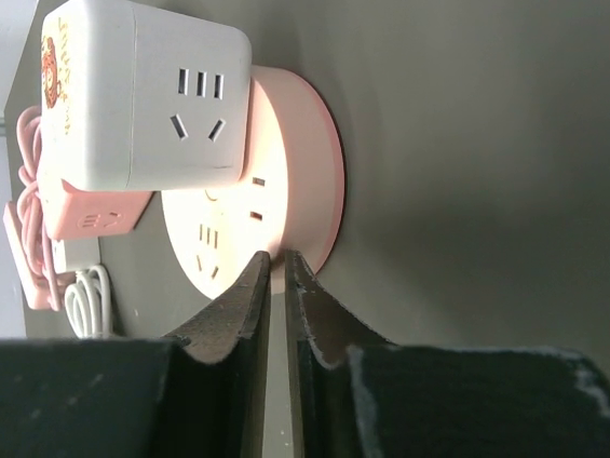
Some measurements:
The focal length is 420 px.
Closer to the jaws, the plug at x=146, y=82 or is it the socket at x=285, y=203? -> socket
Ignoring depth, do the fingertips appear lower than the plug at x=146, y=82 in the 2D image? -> yes
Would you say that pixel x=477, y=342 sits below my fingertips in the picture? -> yes
